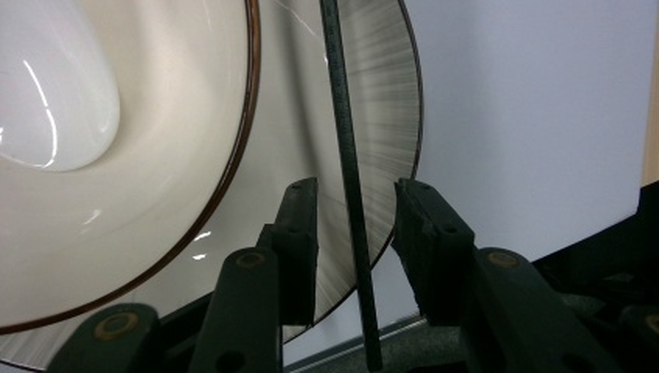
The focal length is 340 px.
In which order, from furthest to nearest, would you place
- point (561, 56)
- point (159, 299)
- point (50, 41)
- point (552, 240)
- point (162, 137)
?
point (552, 240) → point (561, 56) → point (159, 299) → point (162, 137) → point (50, 41)

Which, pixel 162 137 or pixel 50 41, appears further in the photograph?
pixel 162 137

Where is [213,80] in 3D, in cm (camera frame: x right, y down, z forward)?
(-3.7, -3.4, 10.9)

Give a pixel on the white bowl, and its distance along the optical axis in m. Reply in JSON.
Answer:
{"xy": [53, 100], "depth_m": 0.094}

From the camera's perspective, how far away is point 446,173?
16.1 centimetres

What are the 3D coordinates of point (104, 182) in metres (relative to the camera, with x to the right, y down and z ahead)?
(-0.074, -0.001, 0.111)

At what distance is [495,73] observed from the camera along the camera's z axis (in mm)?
153

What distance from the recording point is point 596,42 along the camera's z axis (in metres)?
0.16

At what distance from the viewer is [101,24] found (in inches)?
3.62

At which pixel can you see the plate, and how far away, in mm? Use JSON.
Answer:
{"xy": [381, 146], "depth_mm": 129}

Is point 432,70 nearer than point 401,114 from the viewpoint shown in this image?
No

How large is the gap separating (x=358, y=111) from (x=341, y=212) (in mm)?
38

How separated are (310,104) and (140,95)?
5.6 cm

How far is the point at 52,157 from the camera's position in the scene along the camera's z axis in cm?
10.2

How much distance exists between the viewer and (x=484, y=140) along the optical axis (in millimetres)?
160

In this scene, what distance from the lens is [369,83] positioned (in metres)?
0.12

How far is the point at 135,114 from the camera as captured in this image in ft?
0.34

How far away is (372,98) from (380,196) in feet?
0.12

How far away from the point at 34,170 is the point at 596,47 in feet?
0.77
